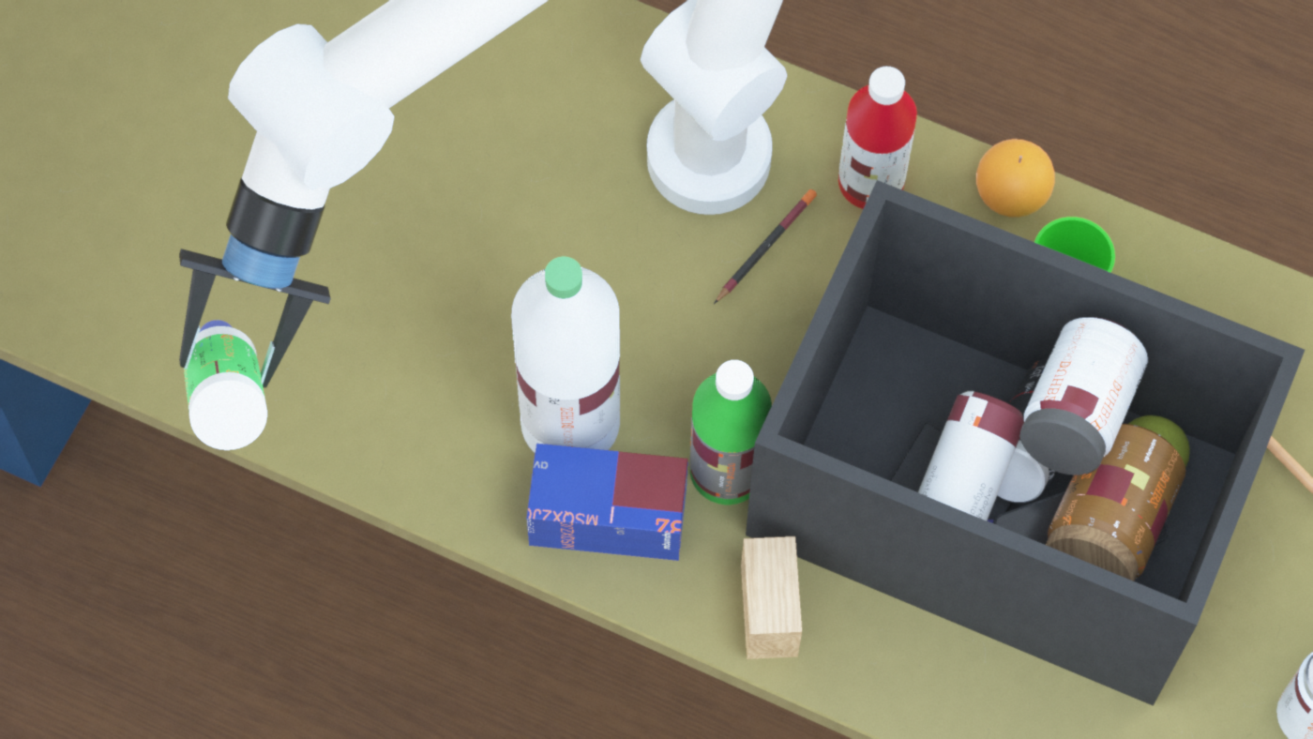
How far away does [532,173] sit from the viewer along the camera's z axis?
2.820m

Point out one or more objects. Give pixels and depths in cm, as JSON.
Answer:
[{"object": "box", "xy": [607, 502], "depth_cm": 261.9}]

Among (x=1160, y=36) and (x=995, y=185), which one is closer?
(x=995, y=185)

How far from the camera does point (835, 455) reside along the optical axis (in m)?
2.710

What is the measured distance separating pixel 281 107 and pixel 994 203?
748 mm

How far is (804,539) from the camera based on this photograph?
2.630m

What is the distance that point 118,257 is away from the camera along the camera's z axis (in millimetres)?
2783

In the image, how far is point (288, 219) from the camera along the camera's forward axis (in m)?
2.347

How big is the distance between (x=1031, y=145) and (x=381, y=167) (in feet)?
1.949

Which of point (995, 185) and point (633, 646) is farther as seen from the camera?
point (633, 646)

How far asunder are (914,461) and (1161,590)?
0.241 metres

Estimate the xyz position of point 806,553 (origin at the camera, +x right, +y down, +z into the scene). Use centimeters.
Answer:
(13.0, 16.0, 265.9)

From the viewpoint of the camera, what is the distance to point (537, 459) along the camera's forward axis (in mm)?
2634

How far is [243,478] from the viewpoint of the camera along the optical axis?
3.674 m

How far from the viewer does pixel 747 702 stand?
3.570 meters

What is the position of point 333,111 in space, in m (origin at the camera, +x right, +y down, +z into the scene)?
(-0.242, -0.194, 2.301)

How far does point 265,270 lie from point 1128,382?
2.347ft

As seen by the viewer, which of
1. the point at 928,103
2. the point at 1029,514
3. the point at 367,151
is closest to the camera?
the point at 367,151
